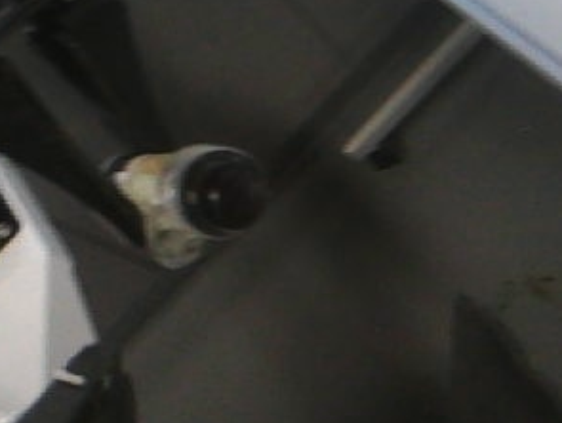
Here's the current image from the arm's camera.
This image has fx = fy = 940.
**I need the actual distance from point (551, 56) to point (347, 380), not the on-screen one. Round it.**
approx. 0.8 m

**I need the actual distance from point (166, 170) to point (359, 267), not the on-screen one. Round it.**
approx. 1.0 m

**I need the actual distance from point (301, 370) to point (119, 82), not the on-screen one. Round it.**
approx. 1.1 m

**Depth-wise, point (412, 351) or point (551, 56): which comes first?**
point (551, 56)

